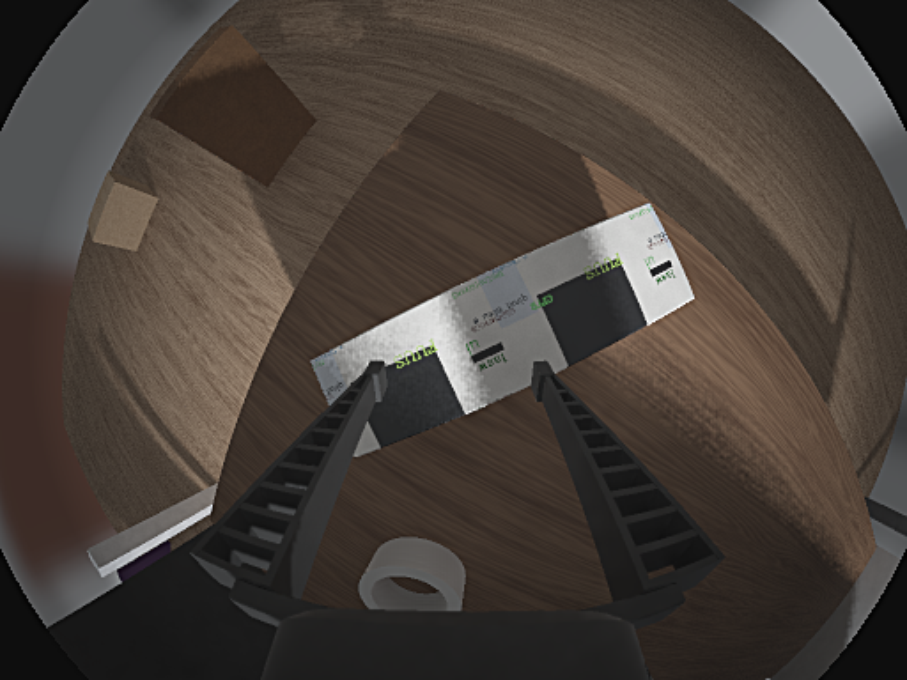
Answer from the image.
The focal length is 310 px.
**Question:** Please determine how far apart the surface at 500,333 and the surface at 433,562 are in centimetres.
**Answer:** 22.4 cm

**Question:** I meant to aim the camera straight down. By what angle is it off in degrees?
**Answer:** 6 deg

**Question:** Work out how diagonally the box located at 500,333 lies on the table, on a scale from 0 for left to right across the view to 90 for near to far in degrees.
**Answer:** 25 deg

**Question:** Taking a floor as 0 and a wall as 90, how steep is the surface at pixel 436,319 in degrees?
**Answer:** 0 deg

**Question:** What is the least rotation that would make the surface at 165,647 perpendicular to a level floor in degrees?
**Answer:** 0 deg

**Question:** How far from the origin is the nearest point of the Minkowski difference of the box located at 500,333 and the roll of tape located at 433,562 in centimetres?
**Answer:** 12.7 cm

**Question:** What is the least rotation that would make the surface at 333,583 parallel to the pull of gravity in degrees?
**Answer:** 90 deg

